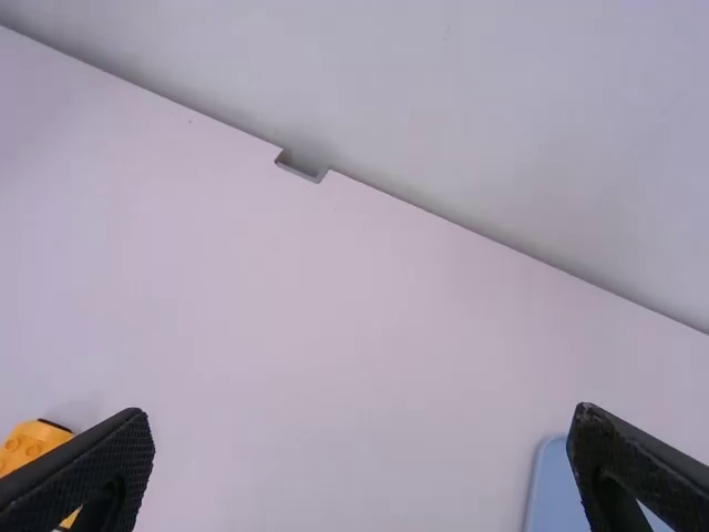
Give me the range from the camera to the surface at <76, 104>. The z-distance from the camera to the surface at <76, 104> is 53.6 centimetres.
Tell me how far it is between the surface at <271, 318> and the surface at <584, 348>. The estimated distance from the surface at <584, 348> to the surface at <271, 318> is 34.0 centimetres.
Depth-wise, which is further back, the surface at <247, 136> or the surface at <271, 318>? Comparing the surface at <247, 136> with the surface at <271, 318>, the object at greater depth is the surface at <247, 136>.
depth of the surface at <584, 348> The z-distance from the camera to the surface at <584, 348> is 47.6 centimetres.
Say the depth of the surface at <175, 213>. The z-distance from the camera to the surface at <175, 213> is 47.7 centimetres.
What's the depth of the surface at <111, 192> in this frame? In camera coordinates, the surface at <111, 192> has a depth of 47.7 centimetres.
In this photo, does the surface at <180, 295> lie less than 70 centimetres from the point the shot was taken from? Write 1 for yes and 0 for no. 1
